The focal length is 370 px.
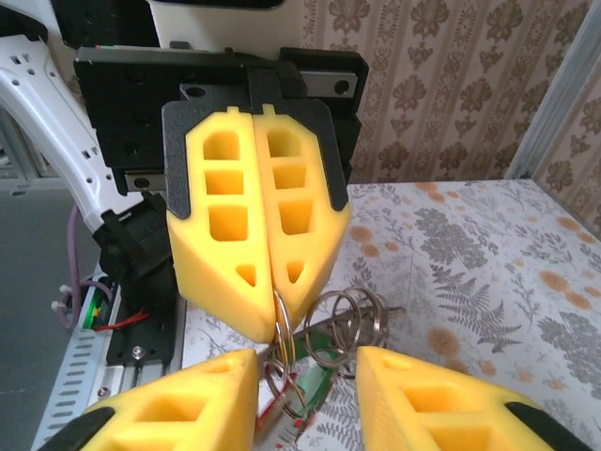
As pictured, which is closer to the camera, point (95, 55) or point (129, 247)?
point (95, 55)

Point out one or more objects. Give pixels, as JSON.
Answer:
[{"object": "green tag", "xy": [315, 385]}, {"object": "keyring", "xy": [349, 318]}]

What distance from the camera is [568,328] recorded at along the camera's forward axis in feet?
1.626

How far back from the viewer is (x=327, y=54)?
143 millimetres

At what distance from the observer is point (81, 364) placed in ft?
1.335

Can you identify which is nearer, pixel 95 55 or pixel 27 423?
pixel 95 55

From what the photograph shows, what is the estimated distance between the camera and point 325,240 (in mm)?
101

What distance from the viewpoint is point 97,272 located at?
50.8 centimetres

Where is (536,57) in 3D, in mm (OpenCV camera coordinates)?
(448, -321, 696)

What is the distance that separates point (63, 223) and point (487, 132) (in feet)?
2.736

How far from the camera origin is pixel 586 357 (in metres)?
0.463

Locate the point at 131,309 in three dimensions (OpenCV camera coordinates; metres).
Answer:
(-0.211, 0.104, 0.448)

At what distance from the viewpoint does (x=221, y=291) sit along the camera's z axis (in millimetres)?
94

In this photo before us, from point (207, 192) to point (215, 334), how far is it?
1.257 feet

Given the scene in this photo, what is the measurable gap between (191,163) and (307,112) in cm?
4.1

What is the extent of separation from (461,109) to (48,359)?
2.613 ft

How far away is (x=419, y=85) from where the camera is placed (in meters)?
0.696

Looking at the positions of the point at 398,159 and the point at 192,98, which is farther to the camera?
the point at 398,159
